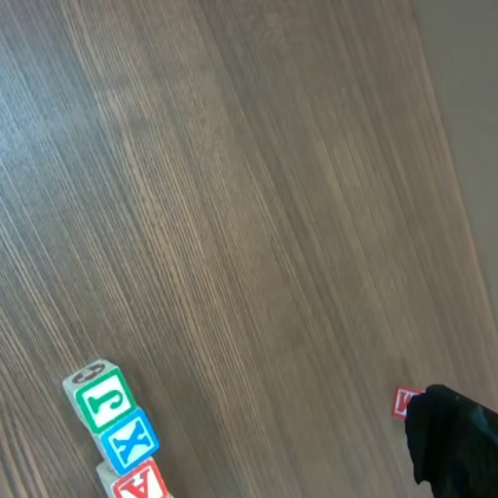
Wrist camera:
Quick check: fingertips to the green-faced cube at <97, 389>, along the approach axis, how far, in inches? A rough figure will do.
5
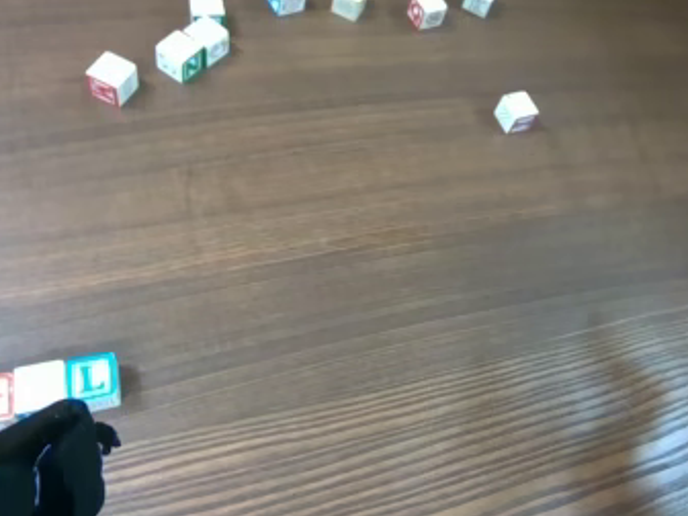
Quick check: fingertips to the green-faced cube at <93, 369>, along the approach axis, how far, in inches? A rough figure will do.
11
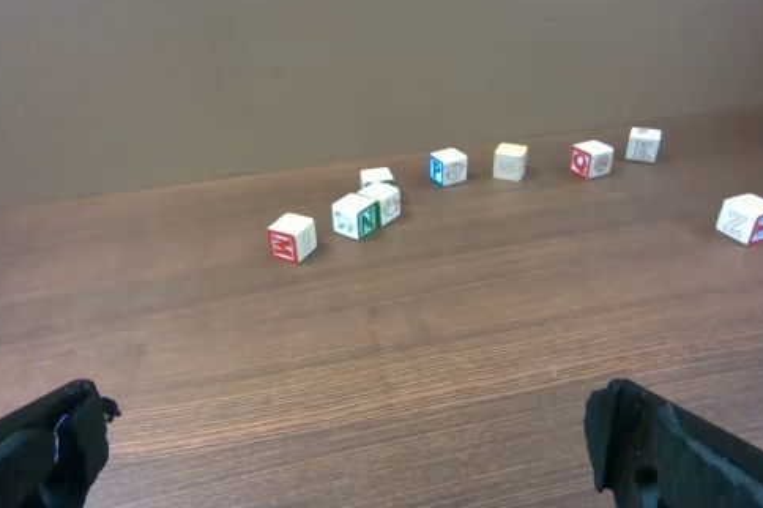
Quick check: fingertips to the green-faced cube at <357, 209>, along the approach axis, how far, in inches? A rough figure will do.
14
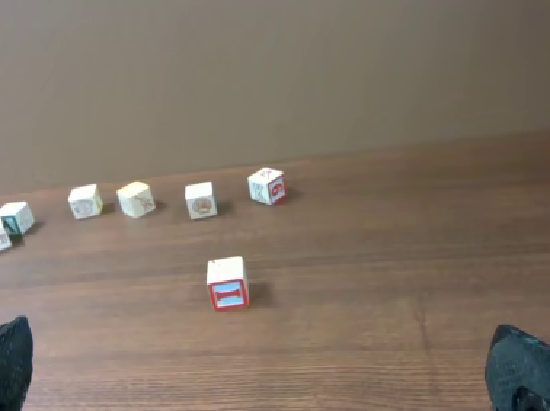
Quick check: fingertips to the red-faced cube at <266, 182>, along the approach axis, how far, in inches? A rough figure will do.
16
